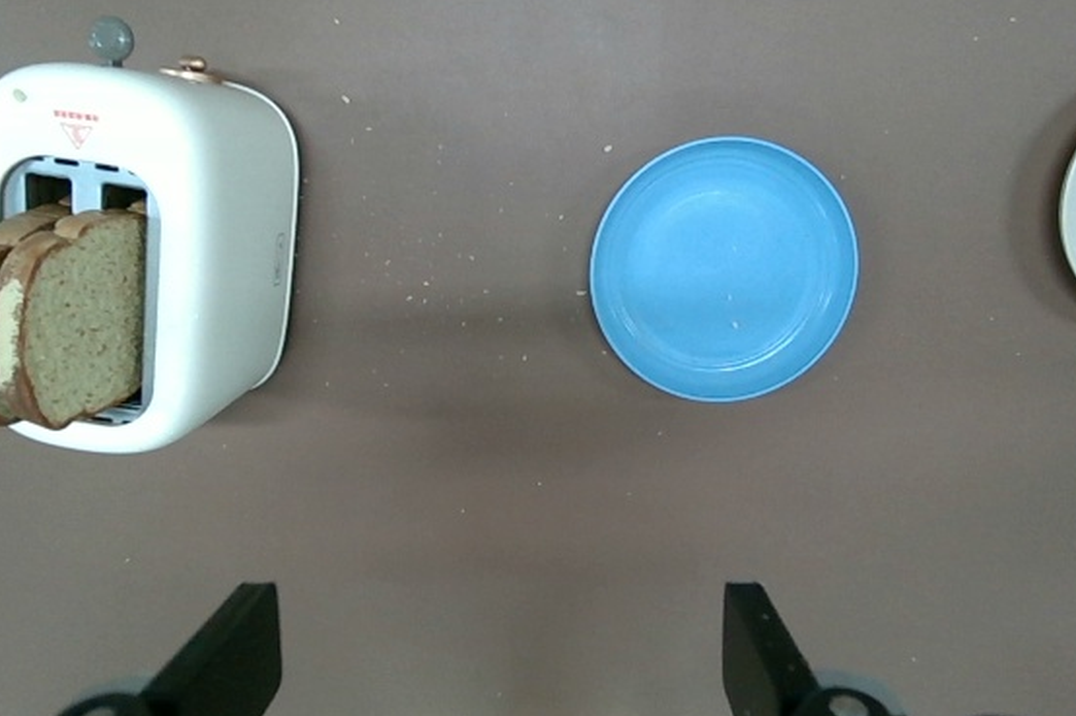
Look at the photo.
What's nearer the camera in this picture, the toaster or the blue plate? The closer one is the toaster.
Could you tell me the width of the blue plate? It's about 7.8 inches across.
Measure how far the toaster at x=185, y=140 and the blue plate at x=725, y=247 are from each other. Roughly 14.6 inches in a straight line.
